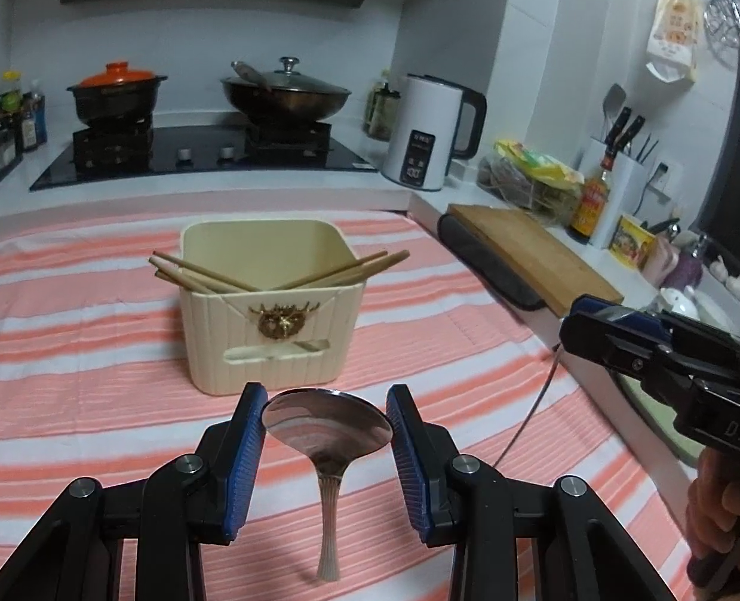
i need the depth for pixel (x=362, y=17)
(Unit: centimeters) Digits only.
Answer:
96.1
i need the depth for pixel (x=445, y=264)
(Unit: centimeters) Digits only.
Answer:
62.6
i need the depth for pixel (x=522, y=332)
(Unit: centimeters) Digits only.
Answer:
51.8
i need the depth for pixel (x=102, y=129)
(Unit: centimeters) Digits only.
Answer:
60.5
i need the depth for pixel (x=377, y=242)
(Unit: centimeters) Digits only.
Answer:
64.7
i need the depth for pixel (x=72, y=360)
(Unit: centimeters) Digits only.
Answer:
29.6
